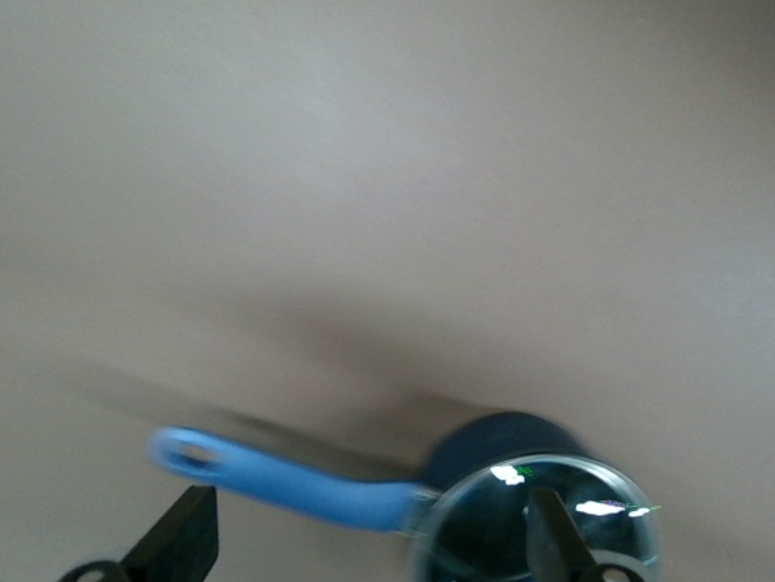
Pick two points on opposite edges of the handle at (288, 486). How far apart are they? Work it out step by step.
Physical span ≈ 3.0 cm
Edges: (284, 507), (295, 462)
Span in the image = √((295 − 284)² + (507 − 462)²) = 46 px
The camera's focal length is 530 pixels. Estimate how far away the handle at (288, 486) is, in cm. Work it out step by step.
Distance = focal length × physical span ÷ span in the image = 530 × 3.0 ÷ 46 = 34.6 cm
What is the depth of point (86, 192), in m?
0.371
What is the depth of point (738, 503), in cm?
46.1
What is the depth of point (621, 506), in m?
0.347
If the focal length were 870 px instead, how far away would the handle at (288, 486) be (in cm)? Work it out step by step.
Distance = focal length × physical span ÷ span in the image = 870 × 3.0 ÷ 46 = 56.7 cm
